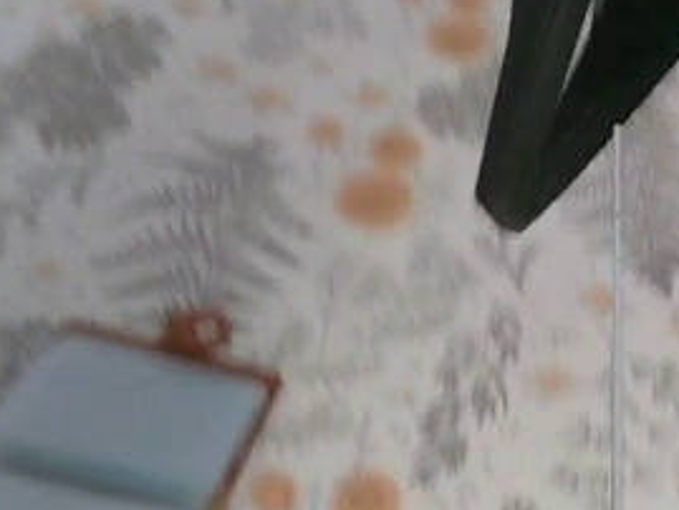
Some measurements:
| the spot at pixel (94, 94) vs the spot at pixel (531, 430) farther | The spot at pixel (94, 94) |
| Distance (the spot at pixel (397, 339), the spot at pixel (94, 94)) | 23 cm |
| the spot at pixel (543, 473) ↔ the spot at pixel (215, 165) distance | 24 cm |
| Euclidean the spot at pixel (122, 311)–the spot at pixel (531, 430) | 20 cm |
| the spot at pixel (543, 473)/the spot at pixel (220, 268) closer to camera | The spot at pixel (543, 473) |
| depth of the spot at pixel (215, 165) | 60 cm |
